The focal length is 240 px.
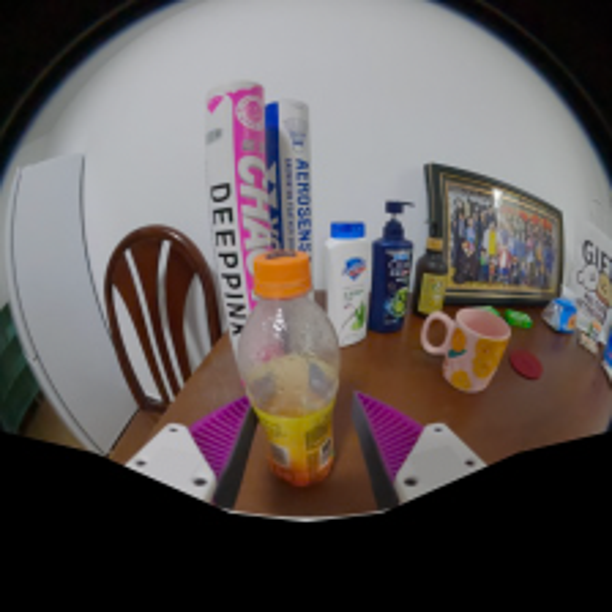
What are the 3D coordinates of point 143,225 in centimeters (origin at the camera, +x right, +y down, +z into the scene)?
(-49.1, -23.7, 55.9)

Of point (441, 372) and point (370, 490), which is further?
point (441, 372)

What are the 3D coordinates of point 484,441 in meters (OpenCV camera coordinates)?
(0.219, 0.169, 0.190)

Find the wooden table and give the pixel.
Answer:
(520, 405)

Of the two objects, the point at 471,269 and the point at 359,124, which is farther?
the point at 471,269

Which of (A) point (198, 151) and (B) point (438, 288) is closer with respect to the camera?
(B) point (438, 288)

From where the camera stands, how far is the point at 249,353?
12.0cm

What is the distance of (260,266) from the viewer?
0.112 meters

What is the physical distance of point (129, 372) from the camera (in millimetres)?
583

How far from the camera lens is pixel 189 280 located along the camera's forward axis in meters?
0.544

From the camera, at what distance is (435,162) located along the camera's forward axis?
18.36 inches

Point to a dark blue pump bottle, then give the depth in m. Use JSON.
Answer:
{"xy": [397, 271], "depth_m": 0.387}

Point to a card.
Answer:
(594, 266)

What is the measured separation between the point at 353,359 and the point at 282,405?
0.274 meters

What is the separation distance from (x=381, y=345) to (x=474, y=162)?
0.576m

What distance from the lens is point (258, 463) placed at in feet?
0.710

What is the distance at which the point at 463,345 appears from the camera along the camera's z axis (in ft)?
0.887

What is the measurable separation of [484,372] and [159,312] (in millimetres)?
732

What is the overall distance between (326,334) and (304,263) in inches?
1.54

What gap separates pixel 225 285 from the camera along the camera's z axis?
0.251 meters
